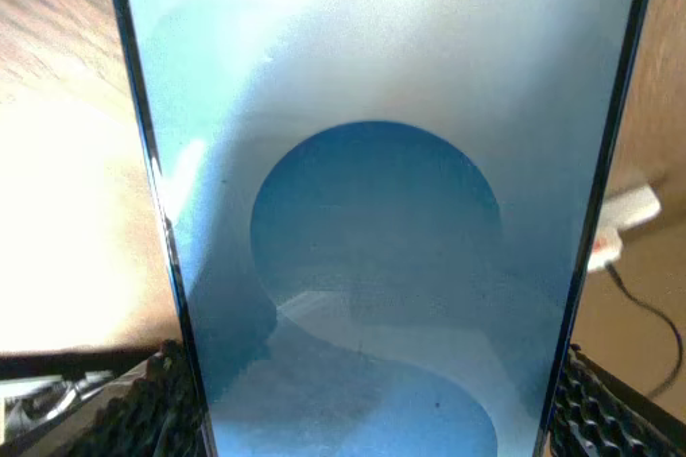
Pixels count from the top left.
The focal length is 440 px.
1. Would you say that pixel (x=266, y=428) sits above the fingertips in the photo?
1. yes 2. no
2
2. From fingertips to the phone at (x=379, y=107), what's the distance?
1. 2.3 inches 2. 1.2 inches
1
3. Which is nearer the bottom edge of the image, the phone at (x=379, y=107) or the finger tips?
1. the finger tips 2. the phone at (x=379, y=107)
1
